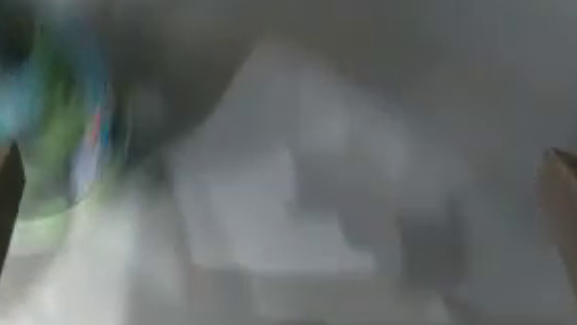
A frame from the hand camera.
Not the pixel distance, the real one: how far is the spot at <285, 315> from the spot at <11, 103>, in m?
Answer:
Looks like 0.114 meters.
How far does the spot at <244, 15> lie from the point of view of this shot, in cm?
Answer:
25.8 centimeters.
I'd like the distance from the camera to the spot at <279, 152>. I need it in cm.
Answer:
24.0 centimeters or so.
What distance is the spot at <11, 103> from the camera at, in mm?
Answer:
Roughly 149 millimeters.
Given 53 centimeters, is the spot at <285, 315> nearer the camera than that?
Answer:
yes
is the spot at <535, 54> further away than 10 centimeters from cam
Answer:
yes
